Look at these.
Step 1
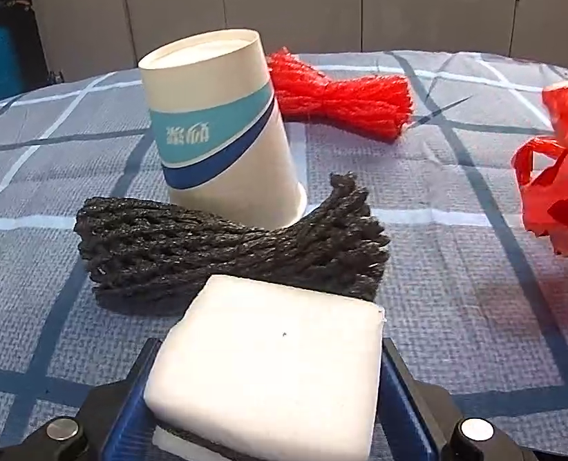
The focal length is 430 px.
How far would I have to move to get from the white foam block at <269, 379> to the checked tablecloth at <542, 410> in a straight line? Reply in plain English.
The distance is about 10.2 cm.

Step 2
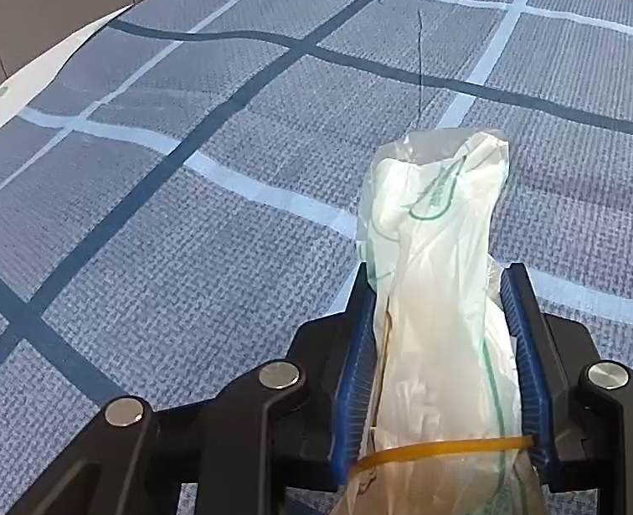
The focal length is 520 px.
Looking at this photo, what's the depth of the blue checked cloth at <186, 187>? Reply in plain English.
About 22.3 cm from the camera.

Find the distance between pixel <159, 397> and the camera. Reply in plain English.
The camera is 16.2 cm from pixel <159, 397>.

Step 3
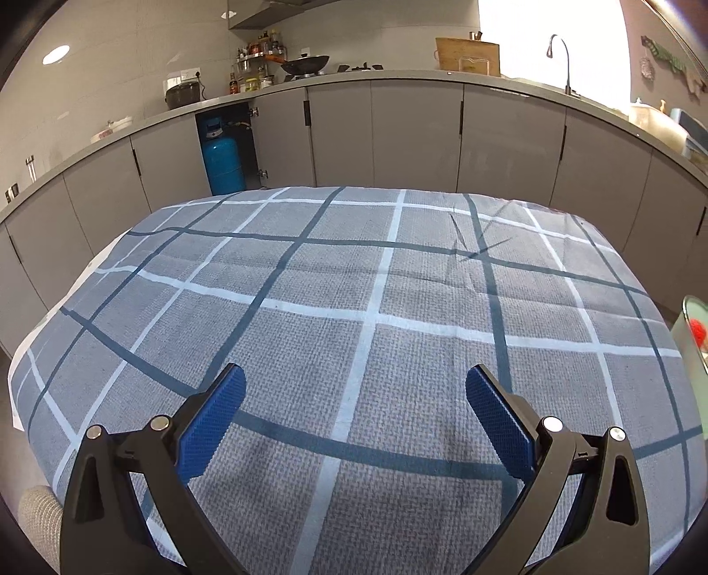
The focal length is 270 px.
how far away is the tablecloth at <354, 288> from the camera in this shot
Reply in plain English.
About 24.2 cm.

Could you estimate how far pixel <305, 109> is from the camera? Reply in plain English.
Somewhere near 123.5 cm.

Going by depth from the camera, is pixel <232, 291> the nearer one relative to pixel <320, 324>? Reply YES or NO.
NO.

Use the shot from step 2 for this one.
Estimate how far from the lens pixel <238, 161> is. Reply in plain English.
23.0 cm from the camera.

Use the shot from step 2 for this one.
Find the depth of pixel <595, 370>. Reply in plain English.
Roughly 7.3 cm from the viewpoint.

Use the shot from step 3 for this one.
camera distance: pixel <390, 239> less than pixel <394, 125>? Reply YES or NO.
YES.

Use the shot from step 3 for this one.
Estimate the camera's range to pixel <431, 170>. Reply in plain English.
About 112.3 cm.

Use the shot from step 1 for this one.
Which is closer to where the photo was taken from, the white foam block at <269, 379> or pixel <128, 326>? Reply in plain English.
The white foam block at <269, 379> is the nearer one.

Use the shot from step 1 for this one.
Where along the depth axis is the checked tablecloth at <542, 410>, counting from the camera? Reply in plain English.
12.2 cm from the camera.

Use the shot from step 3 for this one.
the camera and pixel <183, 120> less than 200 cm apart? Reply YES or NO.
YES.

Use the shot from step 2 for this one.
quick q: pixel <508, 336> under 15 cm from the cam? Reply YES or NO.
YES.

